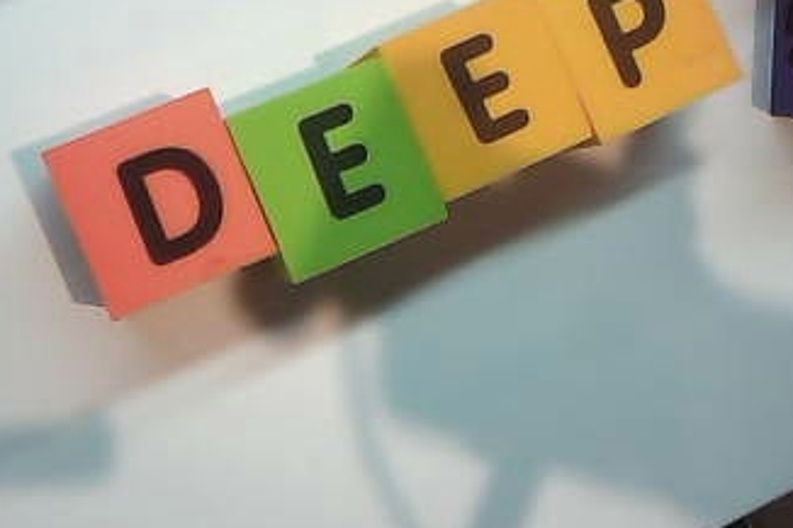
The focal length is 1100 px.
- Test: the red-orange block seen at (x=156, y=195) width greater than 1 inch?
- Yes.
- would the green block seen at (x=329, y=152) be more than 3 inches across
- No.
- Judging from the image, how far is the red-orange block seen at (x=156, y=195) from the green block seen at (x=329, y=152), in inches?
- Around 2 inches.
